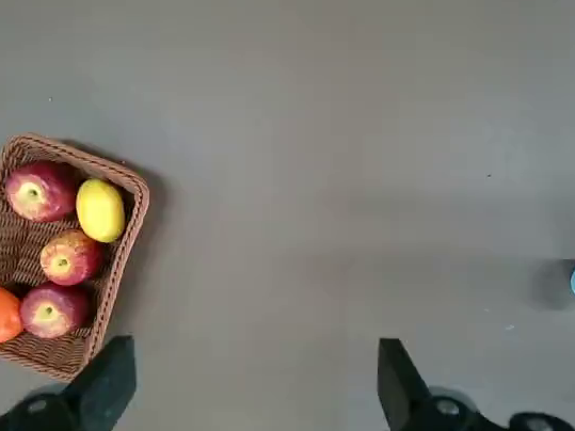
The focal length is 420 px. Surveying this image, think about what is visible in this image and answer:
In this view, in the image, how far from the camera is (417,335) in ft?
2.000

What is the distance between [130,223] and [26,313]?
0.581 ft

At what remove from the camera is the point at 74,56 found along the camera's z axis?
0.561 m

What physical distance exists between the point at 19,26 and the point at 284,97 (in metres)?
0.378

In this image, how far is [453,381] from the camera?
24.32 inches

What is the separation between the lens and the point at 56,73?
0.563 meters

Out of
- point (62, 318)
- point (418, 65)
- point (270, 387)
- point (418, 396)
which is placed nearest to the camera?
point (418, 396)

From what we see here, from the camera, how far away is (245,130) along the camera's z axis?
1.888 ft

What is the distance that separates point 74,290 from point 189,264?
15.4 cm

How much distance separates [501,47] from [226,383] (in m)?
0.619

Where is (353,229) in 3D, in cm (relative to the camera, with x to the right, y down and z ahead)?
(9.4, 2.0, 59.2)

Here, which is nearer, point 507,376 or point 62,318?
point 62,318

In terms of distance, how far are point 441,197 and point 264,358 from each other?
1.137 feet

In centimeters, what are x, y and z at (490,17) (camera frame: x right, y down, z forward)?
(27.7, -27.1, 56.2)

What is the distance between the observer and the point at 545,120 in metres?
0.577

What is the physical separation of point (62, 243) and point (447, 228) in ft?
1.704

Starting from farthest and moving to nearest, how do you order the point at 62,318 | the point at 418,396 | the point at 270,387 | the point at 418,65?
the point at 270,387, the point at 418,65, the point at 62,318, the point at 418,396

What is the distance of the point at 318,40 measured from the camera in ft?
1.848

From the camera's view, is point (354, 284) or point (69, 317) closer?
point (69, 317)

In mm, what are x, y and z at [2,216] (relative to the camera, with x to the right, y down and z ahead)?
(-378, 1, 539)

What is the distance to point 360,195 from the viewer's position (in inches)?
23.10

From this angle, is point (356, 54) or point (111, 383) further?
point (356, 54)

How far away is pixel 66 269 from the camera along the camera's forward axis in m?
0.518
